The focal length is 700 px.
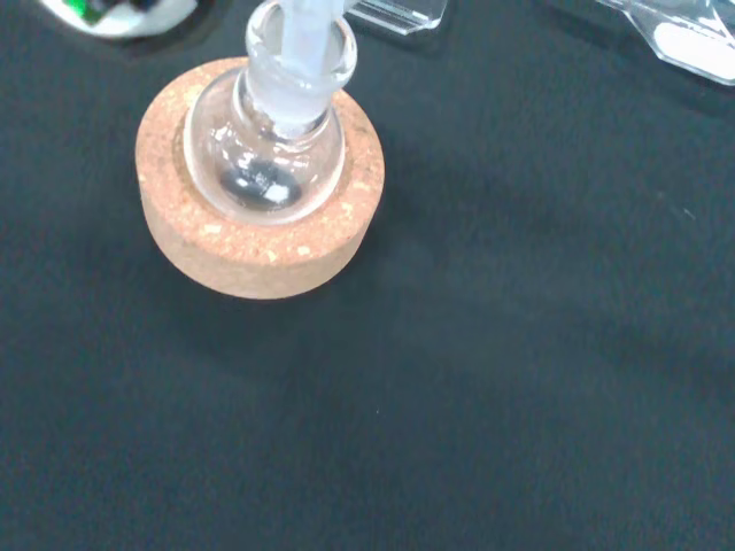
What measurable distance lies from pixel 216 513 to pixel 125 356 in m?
0.056

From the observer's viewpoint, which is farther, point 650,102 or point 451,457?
point 650,102

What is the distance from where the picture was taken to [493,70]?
0.987ft

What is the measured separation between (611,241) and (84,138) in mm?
200

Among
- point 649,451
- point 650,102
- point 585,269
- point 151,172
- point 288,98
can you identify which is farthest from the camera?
point 650,102

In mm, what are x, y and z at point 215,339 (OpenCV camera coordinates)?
(-50, 20, 227)

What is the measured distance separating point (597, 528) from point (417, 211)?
125mm

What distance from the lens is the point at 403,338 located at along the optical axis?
0.794 feet

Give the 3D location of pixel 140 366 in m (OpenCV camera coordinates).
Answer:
(-0.071, 0.028, 0.219)

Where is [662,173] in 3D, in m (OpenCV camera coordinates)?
(0.123, -0.043, 0.298)

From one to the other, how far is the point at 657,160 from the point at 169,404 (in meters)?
0.221

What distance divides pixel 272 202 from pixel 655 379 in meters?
0.153

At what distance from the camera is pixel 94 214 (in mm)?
235

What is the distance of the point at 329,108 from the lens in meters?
0.206

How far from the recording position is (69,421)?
0.208 metres

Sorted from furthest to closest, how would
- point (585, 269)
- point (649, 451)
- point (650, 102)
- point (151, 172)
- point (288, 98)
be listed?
point (650, 102) > point (585, 269) > point (649, 451) > point (151, 172) > point (288, 98)

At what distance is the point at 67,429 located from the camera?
0.207m

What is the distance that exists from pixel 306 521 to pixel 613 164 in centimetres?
19.0

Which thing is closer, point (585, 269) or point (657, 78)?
point (585, 269)

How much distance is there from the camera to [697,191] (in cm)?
29.9

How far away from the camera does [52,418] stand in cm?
20.7

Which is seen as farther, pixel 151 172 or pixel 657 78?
pixel 657 78

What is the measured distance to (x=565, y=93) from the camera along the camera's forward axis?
0.304 m
